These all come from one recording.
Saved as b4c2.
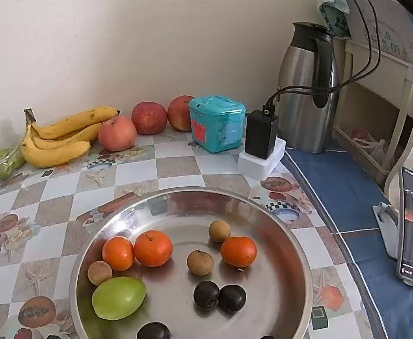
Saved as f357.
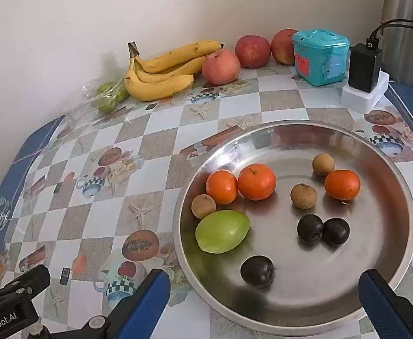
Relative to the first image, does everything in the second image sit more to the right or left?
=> right
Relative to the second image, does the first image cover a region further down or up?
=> up
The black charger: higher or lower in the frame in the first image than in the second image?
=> lower
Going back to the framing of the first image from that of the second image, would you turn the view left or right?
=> right
